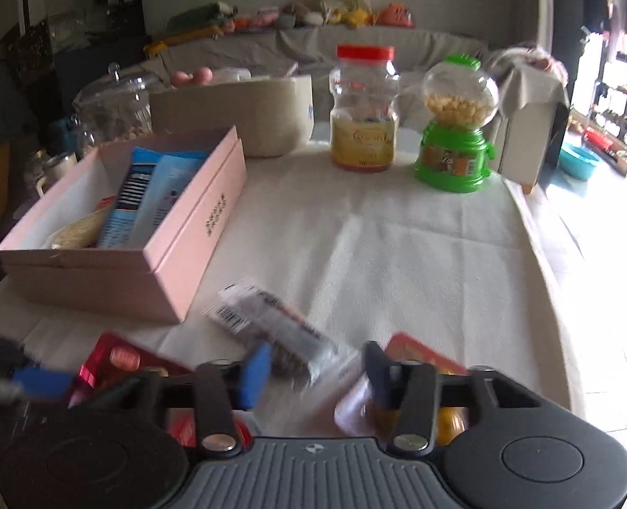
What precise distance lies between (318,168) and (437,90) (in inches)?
6.49

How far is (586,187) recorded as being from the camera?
1.533 m

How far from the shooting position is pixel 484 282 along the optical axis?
22.8 centimetres

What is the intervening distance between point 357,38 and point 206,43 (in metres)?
0.989

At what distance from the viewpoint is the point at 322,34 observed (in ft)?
5.332

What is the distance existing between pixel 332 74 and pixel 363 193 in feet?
0.484

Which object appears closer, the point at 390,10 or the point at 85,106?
the point at 85,106

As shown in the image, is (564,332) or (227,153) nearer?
(564,332)

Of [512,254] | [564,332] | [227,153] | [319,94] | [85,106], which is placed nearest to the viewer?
[564,332]

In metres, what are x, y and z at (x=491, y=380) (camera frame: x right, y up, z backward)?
(0.051, -0.035, -0.077)

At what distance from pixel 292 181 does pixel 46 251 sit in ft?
0.835

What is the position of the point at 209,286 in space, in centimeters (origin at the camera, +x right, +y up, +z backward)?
(-7.9, -2.4, -23.7)

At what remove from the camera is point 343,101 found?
1.112 feet

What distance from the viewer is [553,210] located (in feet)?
4.226

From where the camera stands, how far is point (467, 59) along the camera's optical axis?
0.269 m

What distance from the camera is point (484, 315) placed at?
0.668 feet

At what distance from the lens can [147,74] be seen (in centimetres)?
61.8

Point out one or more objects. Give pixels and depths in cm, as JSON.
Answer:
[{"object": "dark packet", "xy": [267, 325], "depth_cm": 20.1}, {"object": "cloth", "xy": [398, 247], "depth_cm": 26.3}, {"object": "green dispenser", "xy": [454, 125], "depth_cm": 30.7}, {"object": "jar", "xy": [365, 108], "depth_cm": 32.9}]
